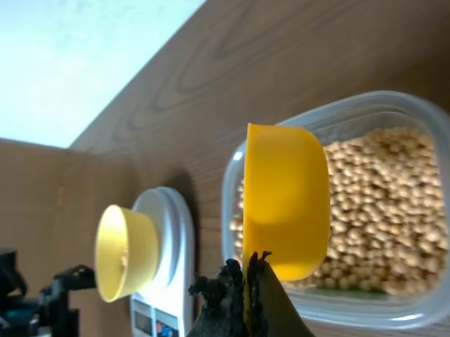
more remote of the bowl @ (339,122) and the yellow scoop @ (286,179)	the bowl
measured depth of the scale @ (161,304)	41 centimeters
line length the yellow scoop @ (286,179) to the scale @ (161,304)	36 centimeters
